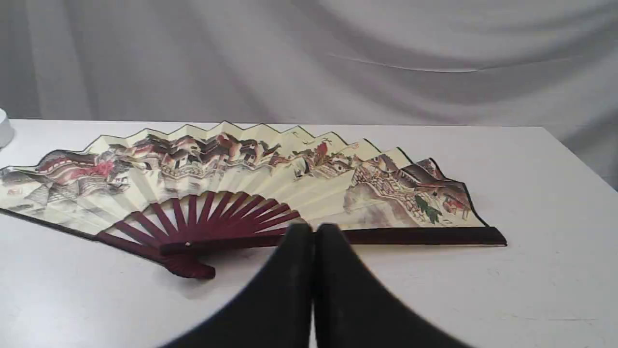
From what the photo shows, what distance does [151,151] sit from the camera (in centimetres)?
59.4

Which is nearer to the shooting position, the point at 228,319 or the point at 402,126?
the point at 228,319

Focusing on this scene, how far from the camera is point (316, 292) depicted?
0.332ft

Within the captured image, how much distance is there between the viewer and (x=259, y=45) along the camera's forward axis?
54.29 inches

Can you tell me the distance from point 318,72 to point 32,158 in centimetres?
97.0

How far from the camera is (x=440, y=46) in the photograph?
1391 mm

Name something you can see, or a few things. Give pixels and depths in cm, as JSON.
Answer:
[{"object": "fan", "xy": [231, 179], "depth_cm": 53.0}]

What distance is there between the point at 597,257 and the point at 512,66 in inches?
44.45

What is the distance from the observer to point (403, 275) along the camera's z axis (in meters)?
0.40

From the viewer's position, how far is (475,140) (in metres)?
0.65

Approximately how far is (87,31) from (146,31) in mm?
175

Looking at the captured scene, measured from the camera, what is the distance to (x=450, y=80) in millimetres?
1447

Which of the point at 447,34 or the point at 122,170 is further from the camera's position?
the point at 447,34

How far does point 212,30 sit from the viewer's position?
4.439 feet

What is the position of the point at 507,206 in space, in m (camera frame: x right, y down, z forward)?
(0.221, 0.066, 0.499)

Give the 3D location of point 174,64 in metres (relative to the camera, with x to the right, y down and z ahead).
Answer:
(-0.442, -0.269, 1.400)

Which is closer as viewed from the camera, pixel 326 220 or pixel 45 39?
pixel 326 220

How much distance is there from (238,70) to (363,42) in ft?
1.35
